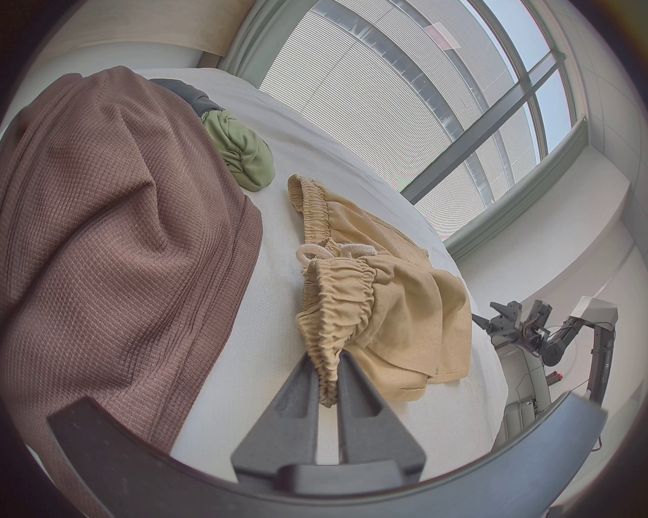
**What distance is the spot at (213,347) from the camera at?**
8.5 cm

**For my depth test, please say which of the spot at (254,142) and the spot at (331,284) is the farther object.**
the spot at (254,142)

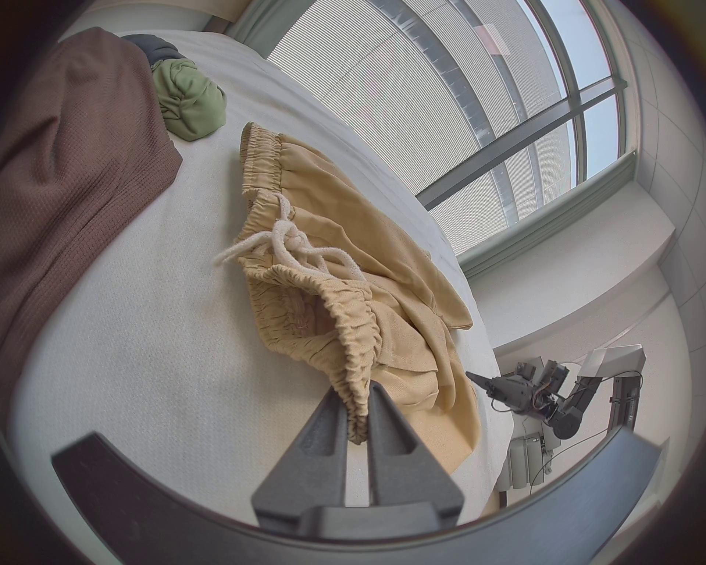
**What distance is the spot at (489,184) from the camera at?**
115.2 cm

**For my depth test, please say which of the spot at (292,276) and the spot at (499,261) is the farther object.**
the spot at (499,261)

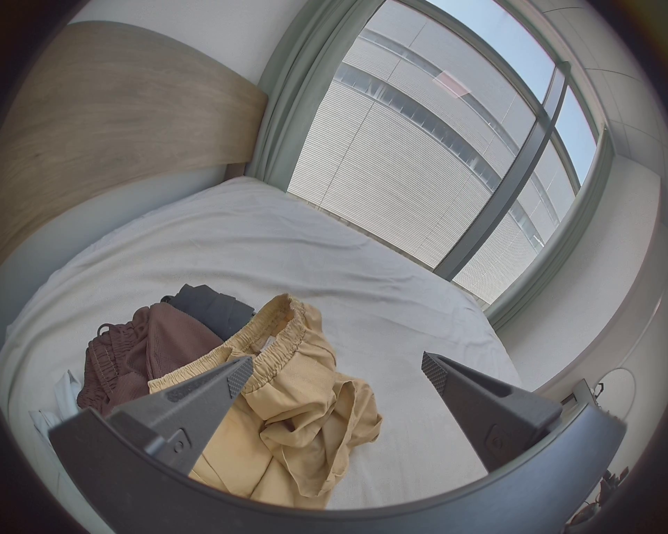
**What distance is the spot at (310,204) from the camera at?**
115.6 cm

**For my depth test, please say which of the spot at (352,232) and the spot at (232,346) is the farther object.**
the spot at (352,232)

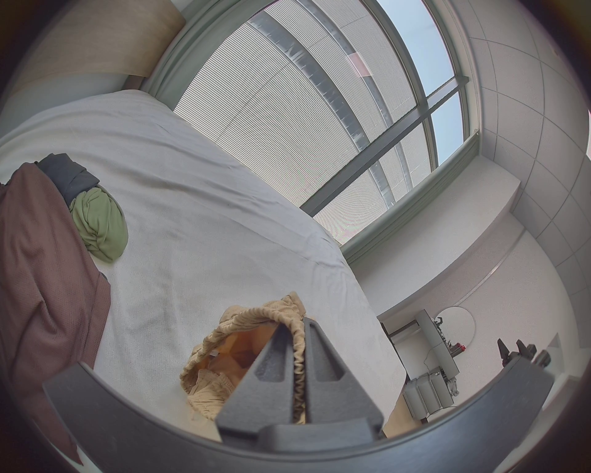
**What distance is the spot at (347,355) from the camera at?**
46.2 cm

**For my depth test, please say which of the spot at (295,181) and the spot at (150,232) is the farther object.**
the spot at (295,181)

